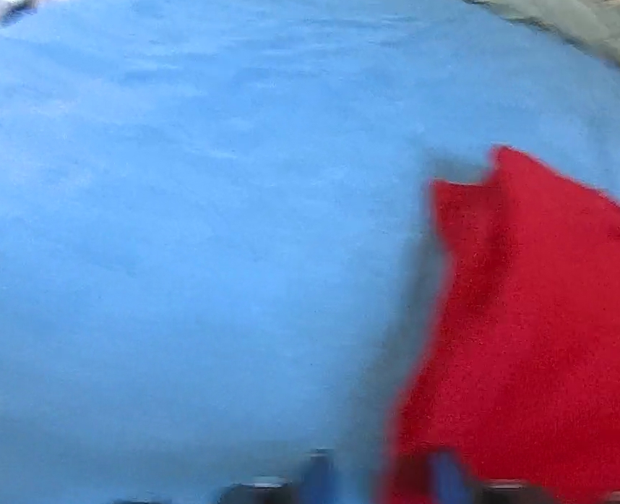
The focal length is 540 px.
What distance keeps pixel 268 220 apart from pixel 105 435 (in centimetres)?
13.3

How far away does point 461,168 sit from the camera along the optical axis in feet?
1.12

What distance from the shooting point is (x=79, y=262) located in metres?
0.21

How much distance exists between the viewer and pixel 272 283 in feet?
0.73

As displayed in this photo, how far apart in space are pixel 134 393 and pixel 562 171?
0.35 m

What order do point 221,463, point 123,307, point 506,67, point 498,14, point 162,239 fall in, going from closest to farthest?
point 221,463 → point 123,307 → point 162,239 → point 506,67 → point 498,14

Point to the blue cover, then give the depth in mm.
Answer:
(102,237), 225 mm

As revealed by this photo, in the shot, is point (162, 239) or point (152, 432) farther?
point (162, 239)

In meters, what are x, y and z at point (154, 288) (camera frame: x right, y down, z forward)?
(-0.062, 0.013, 0.207)

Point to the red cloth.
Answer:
(600, 345)

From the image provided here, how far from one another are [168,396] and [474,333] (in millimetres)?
109

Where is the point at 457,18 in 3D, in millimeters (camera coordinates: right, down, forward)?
(219, -381, 773)

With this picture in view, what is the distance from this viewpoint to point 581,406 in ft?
0.53

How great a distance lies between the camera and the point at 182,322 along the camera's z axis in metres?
0.20

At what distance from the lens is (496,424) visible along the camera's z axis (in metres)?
0.16

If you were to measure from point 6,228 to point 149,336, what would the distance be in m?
0.10

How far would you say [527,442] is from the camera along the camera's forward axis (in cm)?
15.8

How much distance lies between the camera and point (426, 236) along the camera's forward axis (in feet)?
0.89

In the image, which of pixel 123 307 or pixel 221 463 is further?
pixel 123 307
